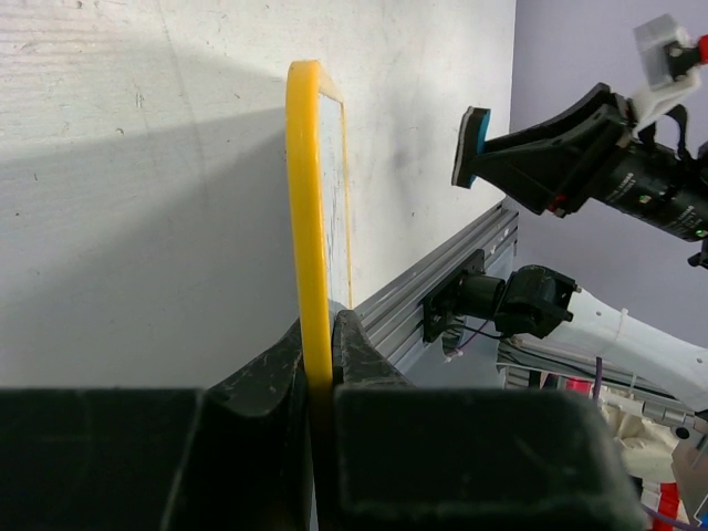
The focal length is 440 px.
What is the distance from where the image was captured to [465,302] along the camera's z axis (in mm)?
613

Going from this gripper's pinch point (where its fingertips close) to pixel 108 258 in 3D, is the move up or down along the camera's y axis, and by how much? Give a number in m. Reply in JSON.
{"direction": "up", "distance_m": 0.023}

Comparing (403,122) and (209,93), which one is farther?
(403,122)

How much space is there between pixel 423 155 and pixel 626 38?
41.5 centimetres

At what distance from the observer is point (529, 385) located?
121.6 cm

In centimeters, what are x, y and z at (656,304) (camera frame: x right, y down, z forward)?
(54.6, 6.2, 75.4)

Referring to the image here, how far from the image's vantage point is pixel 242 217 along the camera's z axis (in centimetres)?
29.4

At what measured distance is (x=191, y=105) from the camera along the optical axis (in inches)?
9.81

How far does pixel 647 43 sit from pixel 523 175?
124 millimetres

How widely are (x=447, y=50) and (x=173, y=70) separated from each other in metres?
0.37

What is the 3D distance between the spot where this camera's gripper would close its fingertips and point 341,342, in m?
0.04

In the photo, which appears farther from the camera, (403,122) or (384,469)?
(403,122)

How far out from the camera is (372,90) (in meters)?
0.39

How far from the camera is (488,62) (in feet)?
2.00

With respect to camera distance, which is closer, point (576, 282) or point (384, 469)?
point (384, 469)

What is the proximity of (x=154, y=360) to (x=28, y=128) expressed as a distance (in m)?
0.14

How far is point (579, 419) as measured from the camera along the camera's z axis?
1.28 inches

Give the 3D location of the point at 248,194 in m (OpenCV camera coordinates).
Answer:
(-0.066, -0.051, 0.295)

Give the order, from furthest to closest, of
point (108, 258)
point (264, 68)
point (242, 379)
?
point (264, 68) > point (108, 258) > point (242, 379)

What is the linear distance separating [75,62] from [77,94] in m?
0.01

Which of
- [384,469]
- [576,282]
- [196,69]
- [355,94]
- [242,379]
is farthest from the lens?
[576,282]

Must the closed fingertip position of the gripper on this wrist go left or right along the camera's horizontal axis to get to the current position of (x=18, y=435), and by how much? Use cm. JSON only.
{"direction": "left", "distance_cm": 1.9}

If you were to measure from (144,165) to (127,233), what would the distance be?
0.04 metres

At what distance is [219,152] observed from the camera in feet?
0.89

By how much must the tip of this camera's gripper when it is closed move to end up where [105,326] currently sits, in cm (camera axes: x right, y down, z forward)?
(-12.3, 1.4, 8.0)

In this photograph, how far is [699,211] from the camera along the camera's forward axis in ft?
1.16

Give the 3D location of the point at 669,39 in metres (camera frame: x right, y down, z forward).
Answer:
(0.226, -0.160, 0.299)
